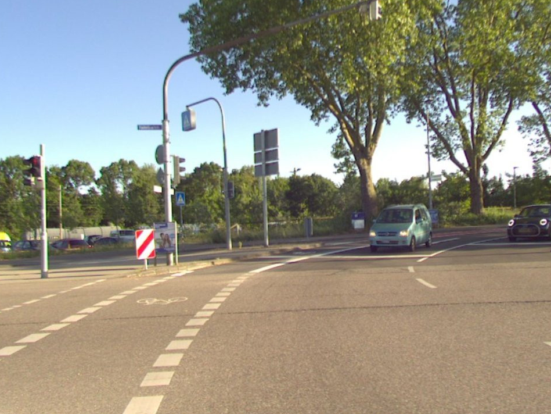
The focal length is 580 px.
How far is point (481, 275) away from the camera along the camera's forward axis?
12.6 meters

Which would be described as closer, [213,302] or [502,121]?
[213,302]

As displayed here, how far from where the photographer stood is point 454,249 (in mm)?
21707

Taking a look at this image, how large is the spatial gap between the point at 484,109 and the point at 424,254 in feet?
77.2

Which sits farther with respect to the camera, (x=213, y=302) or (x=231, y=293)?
(x=231, y=293)

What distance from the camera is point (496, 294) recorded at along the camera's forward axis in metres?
9.57

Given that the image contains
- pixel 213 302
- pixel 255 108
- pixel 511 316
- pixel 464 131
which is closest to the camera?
pixel 511 316

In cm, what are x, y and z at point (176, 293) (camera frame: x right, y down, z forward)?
(-193, 165, 1146)

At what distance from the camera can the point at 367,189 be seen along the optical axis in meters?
38.6

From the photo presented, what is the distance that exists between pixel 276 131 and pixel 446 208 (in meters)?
30.5

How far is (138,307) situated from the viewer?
380 inches

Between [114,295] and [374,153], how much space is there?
29.4m

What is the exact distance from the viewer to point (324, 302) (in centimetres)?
948

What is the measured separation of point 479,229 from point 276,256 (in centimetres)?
2200

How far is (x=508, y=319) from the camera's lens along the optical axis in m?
7.31

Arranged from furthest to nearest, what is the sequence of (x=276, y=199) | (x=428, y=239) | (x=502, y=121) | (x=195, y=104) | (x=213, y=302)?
(x=276, y=199), (x=502, y=121), (x=195, y=104), (x=428, y=239), (x=213, y=302)

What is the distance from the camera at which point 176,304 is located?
9.82 metres

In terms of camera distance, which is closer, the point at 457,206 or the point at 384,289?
the point at 384,289

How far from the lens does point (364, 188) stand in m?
38.5

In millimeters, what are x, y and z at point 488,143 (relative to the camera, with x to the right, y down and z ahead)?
(14841, -4309, 39804)

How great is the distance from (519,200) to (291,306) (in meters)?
51.2

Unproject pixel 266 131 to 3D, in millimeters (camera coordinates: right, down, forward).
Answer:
(-336, -2968, 23699)

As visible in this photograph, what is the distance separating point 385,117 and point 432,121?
17.3 feet
